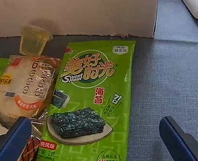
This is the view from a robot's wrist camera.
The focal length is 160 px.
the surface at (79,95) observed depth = 13.4 cm
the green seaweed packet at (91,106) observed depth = 12.8 cm
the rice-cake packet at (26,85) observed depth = 14.5 cm
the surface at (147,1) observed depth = 13.5 cm
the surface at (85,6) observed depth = 15.4 cm
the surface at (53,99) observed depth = 13.6 cm
